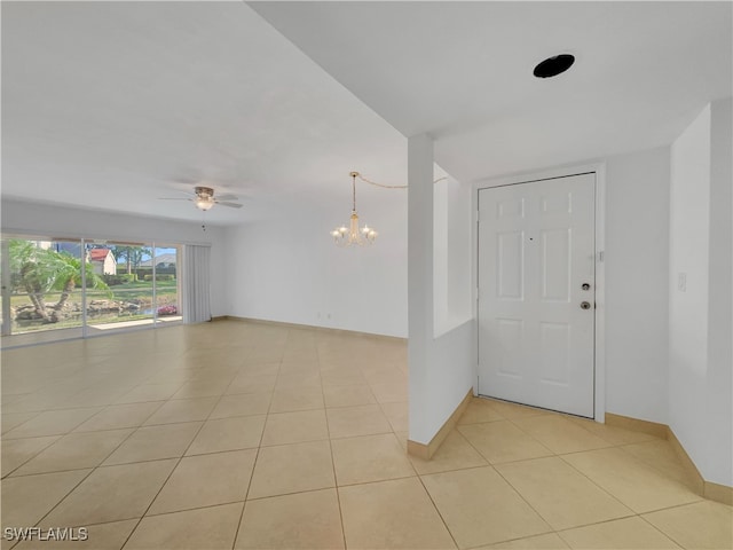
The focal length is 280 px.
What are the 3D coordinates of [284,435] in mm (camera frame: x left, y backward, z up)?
(665, -2283, -1307)

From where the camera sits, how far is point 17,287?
5.69 m

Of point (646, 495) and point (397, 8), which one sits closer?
point (397, 8)

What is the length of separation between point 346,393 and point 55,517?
214 centimetres

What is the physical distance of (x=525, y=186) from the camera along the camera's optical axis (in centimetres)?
271

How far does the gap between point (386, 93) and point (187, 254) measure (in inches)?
287

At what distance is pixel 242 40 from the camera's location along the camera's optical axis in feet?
5.03

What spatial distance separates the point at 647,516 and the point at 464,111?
250 cm

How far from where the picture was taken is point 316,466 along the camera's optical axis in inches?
75.4

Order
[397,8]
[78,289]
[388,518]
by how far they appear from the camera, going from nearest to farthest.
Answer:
[397,8]
[388,518]
[78,289]

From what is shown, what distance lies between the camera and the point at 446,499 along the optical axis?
1.65 m

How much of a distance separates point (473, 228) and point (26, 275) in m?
8.68

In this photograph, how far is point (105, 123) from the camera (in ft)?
7.93

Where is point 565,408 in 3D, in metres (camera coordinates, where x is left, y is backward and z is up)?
(-1.83, -2.59, -1.23)

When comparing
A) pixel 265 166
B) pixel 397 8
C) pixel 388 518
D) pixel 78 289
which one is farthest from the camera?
pixel 78 289

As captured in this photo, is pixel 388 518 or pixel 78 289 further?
pixel 78 289

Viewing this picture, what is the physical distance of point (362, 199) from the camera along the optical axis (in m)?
5.18

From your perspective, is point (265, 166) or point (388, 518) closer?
point (388, 518)

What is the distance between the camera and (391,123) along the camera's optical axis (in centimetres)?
187

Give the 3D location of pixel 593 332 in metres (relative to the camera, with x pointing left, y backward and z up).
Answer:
(-1.98, -2.45, -0.50)

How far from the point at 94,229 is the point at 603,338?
8.54 m

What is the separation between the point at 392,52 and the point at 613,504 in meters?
2.66

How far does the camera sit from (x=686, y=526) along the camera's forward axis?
4.79 ft
